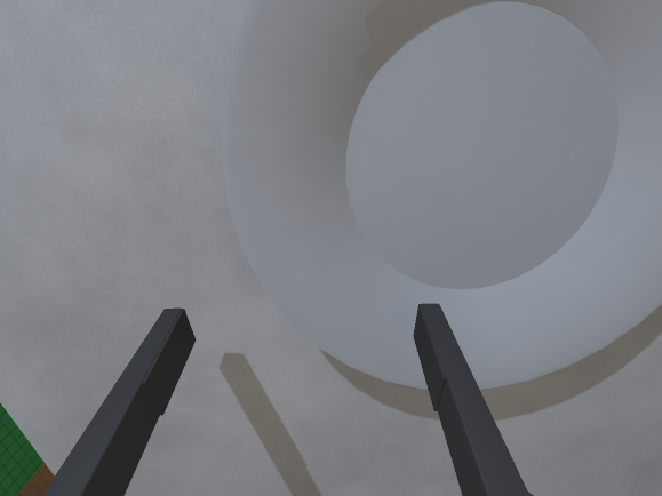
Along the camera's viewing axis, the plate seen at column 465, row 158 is 99 millimetres out.
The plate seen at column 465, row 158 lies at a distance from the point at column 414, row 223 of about 25 millimetres.
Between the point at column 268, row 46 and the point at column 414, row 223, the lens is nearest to the point at column 268, row 46.
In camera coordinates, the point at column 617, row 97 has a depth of 96 millimetres.
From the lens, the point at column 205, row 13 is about 85 millimetres away.
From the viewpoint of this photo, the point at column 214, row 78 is 90 millimetres away.
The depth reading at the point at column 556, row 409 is 142 millimetres.
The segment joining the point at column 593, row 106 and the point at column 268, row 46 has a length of 97 millimetres.
